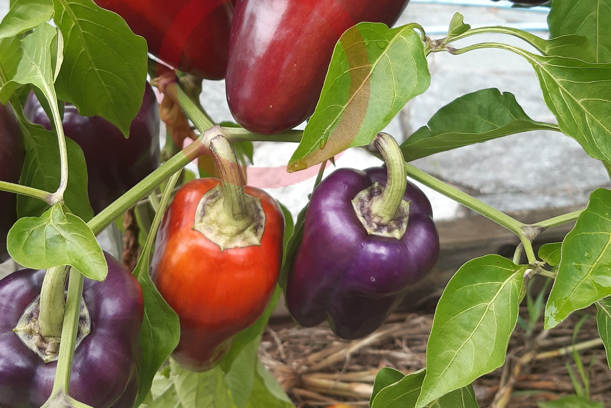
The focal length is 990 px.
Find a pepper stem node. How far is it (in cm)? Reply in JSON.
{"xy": [387, 197], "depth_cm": 42.1}
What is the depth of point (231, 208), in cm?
42.3
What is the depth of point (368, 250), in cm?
42.4
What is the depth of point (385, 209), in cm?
42.4
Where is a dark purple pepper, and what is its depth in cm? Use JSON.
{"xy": [356, 258], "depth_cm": 42.5}
